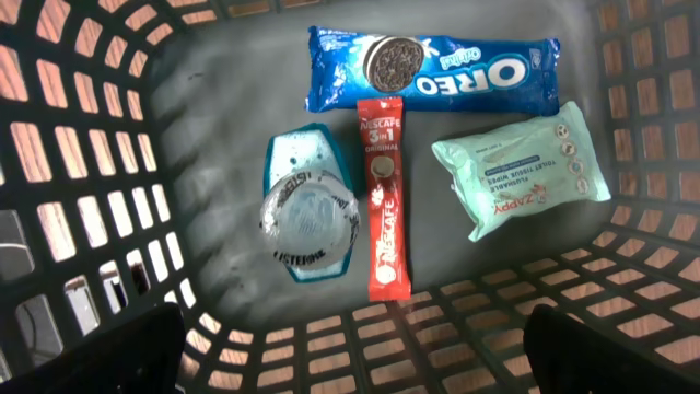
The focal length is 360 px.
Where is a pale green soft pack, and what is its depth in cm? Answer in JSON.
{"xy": [523, 169], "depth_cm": 27.3}
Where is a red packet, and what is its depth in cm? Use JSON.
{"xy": [380, 111], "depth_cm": 25.8}
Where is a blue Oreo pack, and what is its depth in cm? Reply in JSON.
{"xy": [451, 74], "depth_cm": 26.3}
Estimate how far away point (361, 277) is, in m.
0.286
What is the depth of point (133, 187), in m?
0.215
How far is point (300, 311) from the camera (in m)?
0.282
